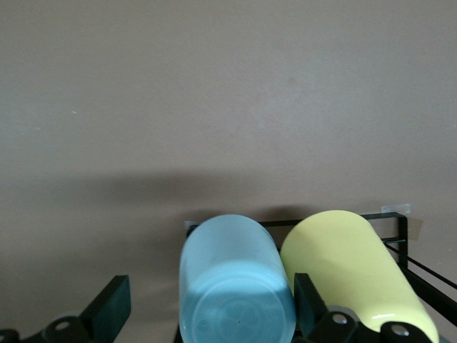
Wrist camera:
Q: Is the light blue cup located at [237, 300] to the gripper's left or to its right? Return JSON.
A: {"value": "right"}
